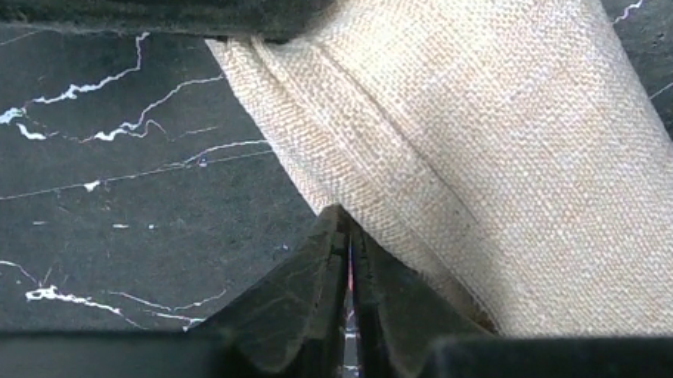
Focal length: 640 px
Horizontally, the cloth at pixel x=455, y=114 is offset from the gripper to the right.
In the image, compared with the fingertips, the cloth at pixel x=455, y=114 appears higher.
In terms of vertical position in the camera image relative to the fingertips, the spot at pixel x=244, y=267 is further down.
